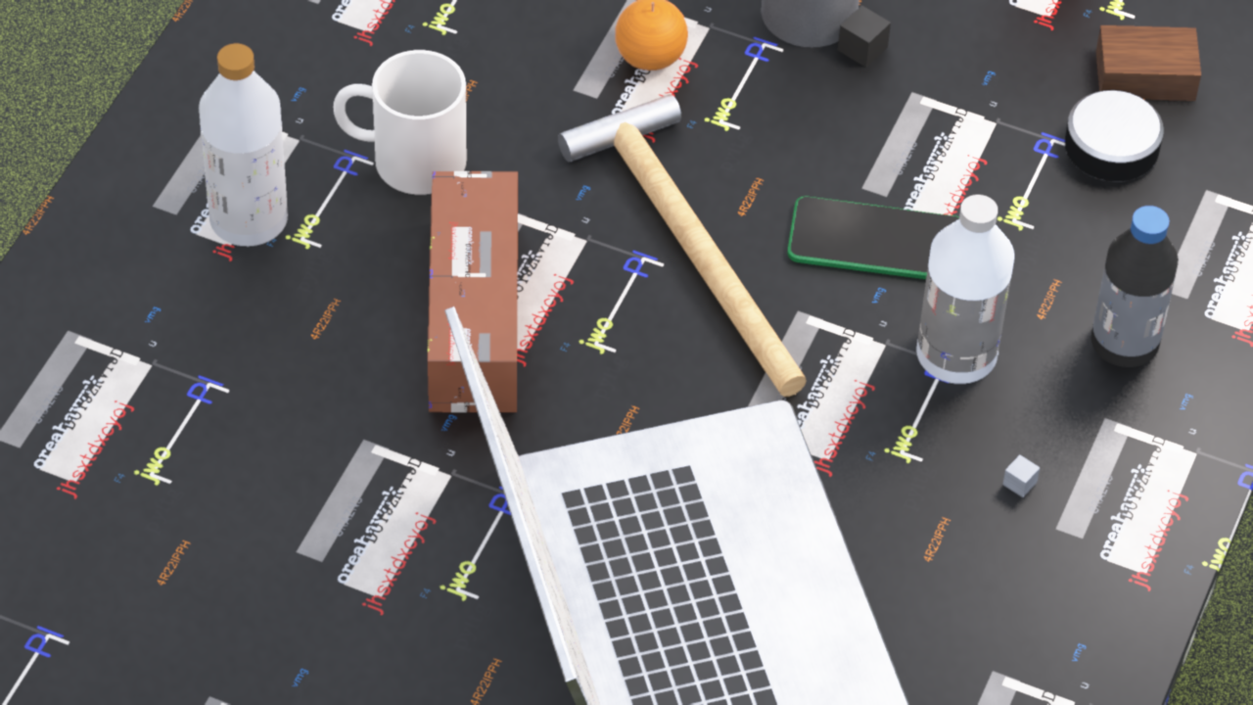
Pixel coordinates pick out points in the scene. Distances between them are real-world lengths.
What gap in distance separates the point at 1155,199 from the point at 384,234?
0.68 metres

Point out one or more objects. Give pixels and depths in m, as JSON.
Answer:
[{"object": "mug", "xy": [413, 118], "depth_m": 3.207}, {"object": "laptop", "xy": [691, 562], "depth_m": 3.033}]

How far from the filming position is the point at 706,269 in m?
3.21

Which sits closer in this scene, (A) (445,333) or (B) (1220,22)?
(A) (445,333)

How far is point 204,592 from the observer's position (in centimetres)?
301.6

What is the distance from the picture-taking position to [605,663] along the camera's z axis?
2.97 m

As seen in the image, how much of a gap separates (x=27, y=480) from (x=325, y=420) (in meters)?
0.25

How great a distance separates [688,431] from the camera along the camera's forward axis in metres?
3.12

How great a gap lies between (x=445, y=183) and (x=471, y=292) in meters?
0.12

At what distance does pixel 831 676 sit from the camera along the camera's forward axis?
296.8cm

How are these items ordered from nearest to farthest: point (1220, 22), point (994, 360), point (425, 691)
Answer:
point (425, 691)
point (994, 360)
point (1220, 22)

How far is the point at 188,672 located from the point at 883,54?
2.951 ft

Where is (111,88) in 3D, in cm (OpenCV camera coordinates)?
(-60.7, -31.1, 438.6)

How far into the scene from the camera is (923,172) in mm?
3316

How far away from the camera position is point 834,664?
297.5 cm

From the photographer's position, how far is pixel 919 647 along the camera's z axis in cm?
300.1

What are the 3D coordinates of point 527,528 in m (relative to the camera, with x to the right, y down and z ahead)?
(-0.075, 0.132, 2.794)
